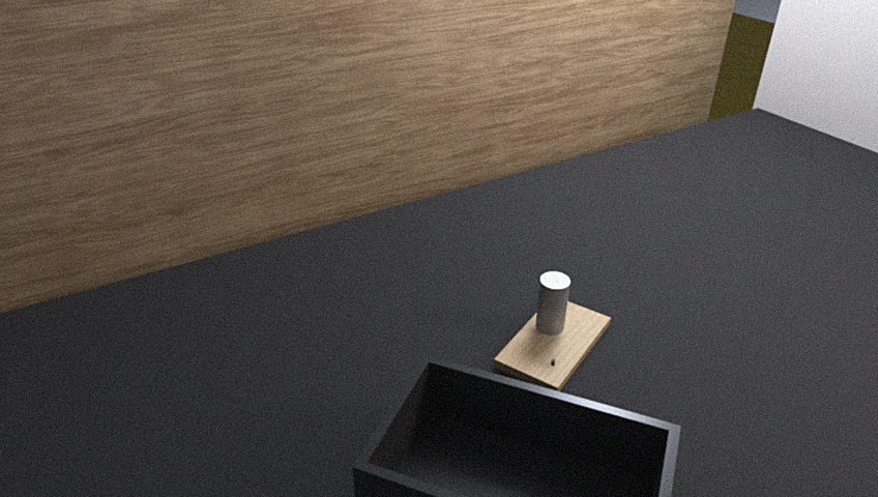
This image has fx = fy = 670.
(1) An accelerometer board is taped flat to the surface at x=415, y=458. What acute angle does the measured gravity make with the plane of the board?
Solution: 90 degrees
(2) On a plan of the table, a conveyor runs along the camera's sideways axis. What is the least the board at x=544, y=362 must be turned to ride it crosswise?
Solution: 35 degrees
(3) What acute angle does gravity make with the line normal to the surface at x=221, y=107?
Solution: 90 degrees
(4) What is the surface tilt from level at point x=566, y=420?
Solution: 90 degrees
